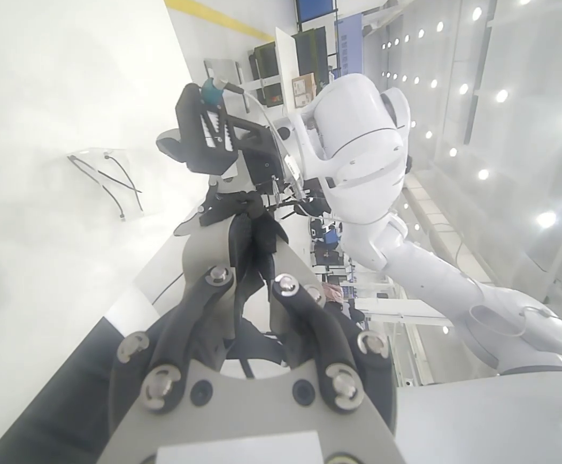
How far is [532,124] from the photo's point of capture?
12.930 feet

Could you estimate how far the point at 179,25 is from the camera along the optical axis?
150.0cm

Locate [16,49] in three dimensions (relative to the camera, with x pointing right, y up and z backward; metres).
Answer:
(-0.269, 0.185, -0.209)

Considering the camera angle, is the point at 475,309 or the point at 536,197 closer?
the point at 475,309

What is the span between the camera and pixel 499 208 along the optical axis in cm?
466.4

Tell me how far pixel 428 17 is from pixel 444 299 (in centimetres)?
738.1

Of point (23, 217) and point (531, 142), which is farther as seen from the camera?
point (531, 142)

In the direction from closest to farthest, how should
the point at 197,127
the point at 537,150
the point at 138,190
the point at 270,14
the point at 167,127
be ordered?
the point at 197,127, the point at 138,190, the point at 167,127, the point at 270,14, the point at 537,150

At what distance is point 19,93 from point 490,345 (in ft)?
2.424

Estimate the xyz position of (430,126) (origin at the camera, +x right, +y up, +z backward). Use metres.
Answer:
(3.447, 2.503, -5.871)

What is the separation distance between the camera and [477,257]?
522.3 centimetres

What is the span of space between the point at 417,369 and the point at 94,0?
19.114 ft

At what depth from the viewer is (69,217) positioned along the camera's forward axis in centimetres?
25.8

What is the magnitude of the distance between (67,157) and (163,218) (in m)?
0.171

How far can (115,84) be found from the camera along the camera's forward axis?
1.044 feet

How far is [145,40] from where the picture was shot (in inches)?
14.67

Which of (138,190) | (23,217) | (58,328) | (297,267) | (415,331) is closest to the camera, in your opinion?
(297,267)

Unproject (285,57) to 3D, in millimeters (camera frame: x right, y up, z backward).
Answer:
(23, 1320, -1760)

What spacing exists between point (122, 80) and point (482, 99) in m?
6.165

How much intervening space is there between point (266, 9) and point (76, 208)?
4340 millimetres

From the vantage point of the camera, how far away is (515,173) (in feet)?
14.110

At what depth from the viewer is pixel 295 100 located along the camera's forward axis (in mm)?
1911

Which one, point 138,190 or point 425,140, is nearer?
point 138,190
